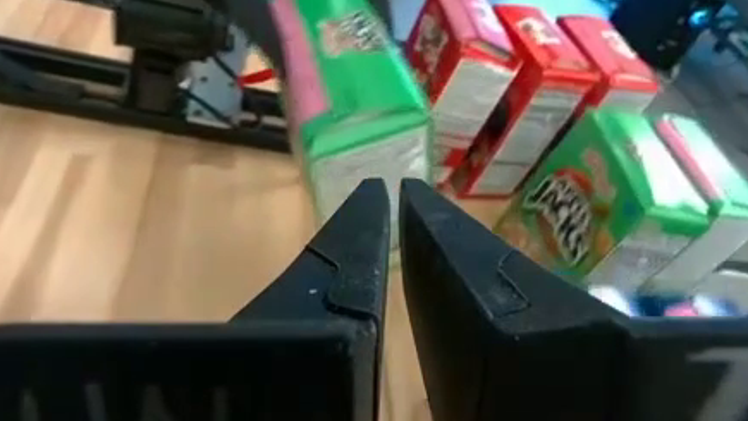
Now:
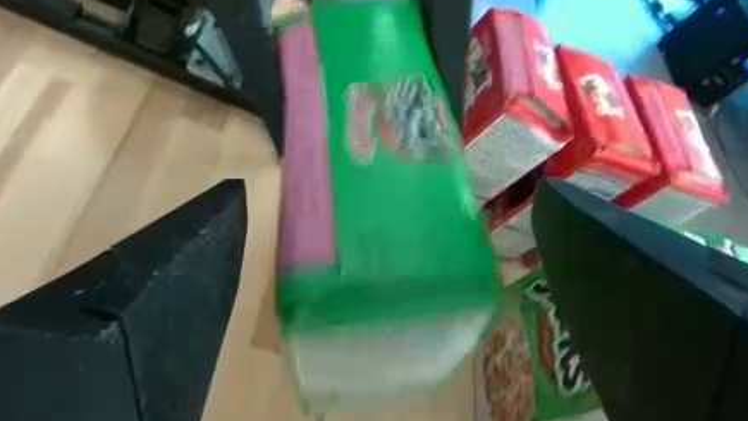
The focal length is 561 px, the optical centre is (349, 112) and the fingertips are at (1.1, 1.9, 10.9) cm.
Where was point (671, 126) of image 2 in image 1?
[600, 44]
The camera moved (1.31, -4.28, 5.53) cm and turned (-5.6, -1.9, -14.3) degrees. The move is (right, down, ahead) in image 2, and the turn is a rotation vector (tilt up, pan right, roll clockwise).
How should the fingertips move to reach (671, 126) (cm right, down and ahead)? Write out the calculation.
Match in image 1: (600, 44)
Lens distortion: small
Corrected for the turn = (600, 44) rotated by (5.6, 1.9, 14.3) degrees = (642, 55)
Parallax in y = 55 - 126 = -71 px
Pixels from centre = 55 - 112 = -57 px
Depth = (focal length × move down - pixels from centre × move ahead) / parallax = (561 × (-4.28) - (-57) × 5.53) / (-71) = (-2401.08 - (-315.21)) / (-71) = -2085.87 / (-71) = 29.4 cm
Right of the camera ≈ 17.1 cm
Down from the camera ≈ 0.8 cm
From the fingertips = (right, down, depth) - fingertips = (17.1, 0.8, 29.4) - (1.1, 1.9, 10.9) = (16.0, -1.1, 18.5) cm
Would the fingertips close on that exact spot? no
